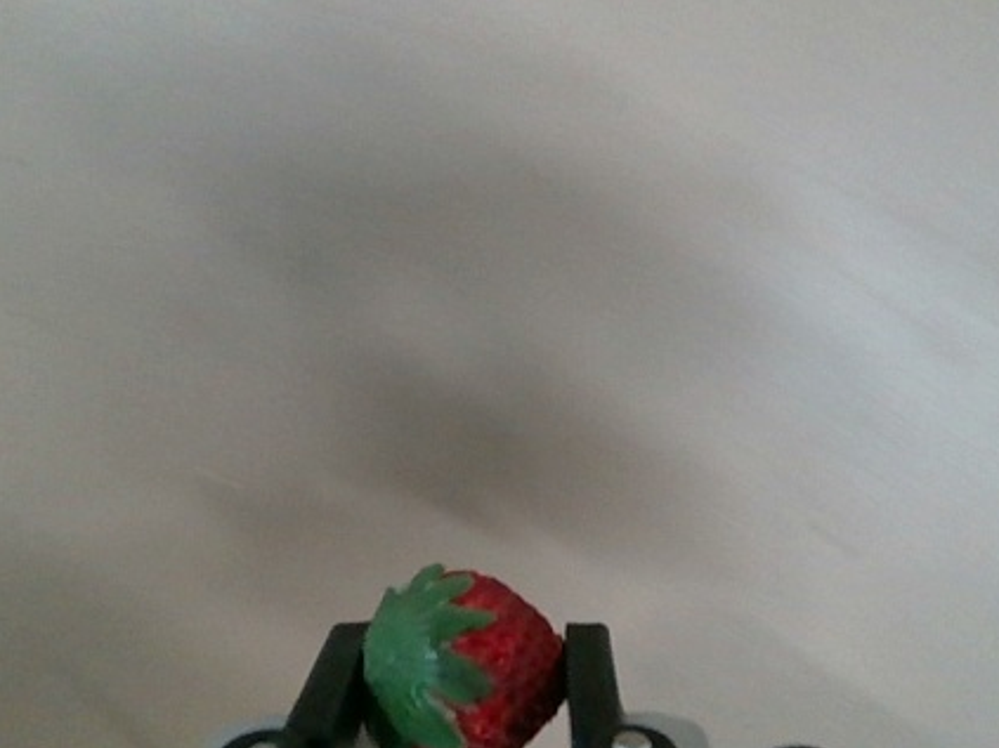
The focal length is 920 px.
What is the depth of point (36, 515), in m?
0.245
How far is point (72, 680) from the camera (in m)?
0.248
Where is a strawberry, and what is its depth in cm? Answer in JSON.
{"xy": [464, 666], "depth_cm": 13.6}
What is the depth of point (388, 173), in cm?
22.3
